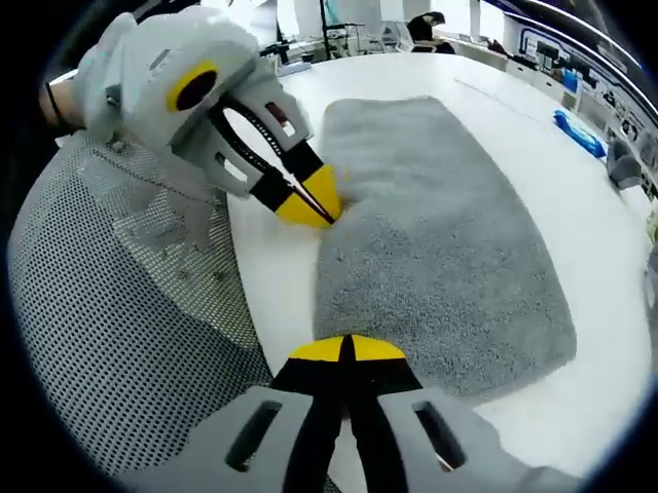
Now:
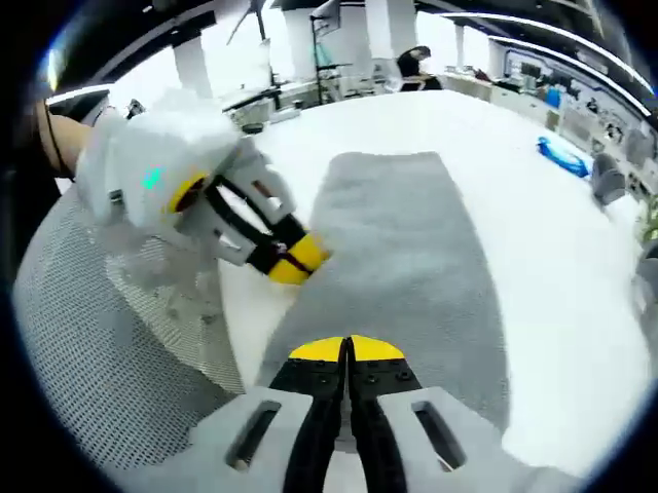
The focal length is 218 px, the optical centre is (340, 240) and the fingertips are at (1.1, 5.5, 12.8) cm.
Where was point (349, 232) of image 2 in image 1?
[362, 171]
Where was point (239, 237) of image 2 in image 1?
[244, 164]
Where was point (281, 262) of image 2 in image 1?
[292, 197]
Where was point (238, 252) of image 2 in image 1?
[243, 183]
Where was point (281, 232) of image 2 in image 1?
[293, 162]
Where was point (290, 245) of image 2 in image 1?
[303, 179]
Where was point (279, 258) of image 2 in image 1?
[290, 193]
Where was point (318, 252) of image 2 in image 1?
[334, 188]
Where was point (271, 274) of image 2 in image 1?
[281, 211]
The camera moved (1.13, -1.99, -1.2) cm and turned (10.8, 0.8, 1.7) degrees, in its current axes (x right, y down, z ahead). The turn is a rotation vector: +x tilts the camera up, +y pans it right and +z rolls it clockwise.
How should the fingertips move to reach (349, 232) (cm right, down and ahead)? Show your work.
In image 1: (362, 171)
Lens distortion: too large to triangulate
Depth by eye ≈ 23.3 cm
Right of the camera = (x - centre x) × depth / focal length = (349 - 340) × 23.3 / 218 = 1.0 cm
Down from the camera = (y - centre y) × depth / focal length = (232 - 240) × 23.3 / 218 = -0.9 cm
From the fingertips = (right, down, depth) - fingertips = (1.0, -0.9, 23.3) - (1.1, 5.5, 12.8) = (-0.1, -6.4, 10.5) cm
Between the fingers? no
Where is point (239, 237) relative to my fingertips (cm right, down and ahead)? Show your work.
In image 1: (244, 164)
Lens distortion: too large to triangulate
Depth by eye ≈ 15.3 cm
Right of the camera ≈ -7.7 cm
Down from the camera ≈ -0.2 cm
From the fingertips = (right, down, depth) - fingertips = (-7.7, -0.2, 15.3) - (1.1, 5.5, 12.8) = (-8.8, -5.7, 2.5) cm
Between the fingers? no
